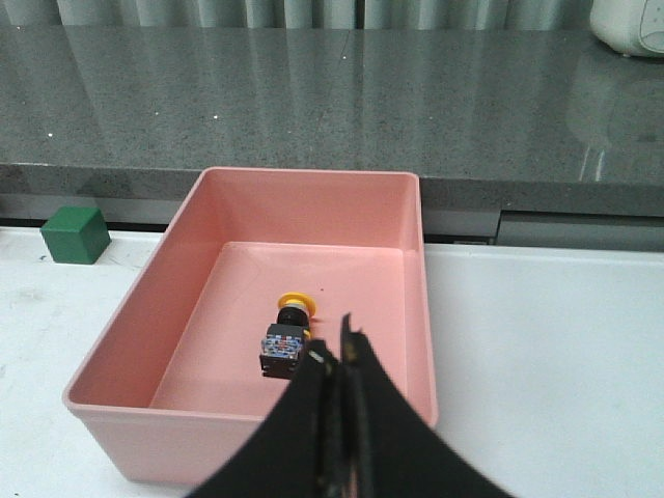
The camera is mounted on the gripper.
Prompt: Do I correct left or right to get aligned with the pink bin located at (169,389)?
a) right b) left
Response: b) left

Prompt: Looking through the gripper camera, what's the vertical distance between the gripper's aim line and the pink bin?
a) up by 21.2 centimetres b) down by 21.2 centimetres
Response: b) down by 21.2 centimetres

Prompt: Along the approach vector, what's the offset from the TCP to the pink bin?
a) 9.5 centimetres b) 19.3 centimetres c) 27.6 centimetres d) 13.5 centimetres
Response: c) 27.6 centimetres

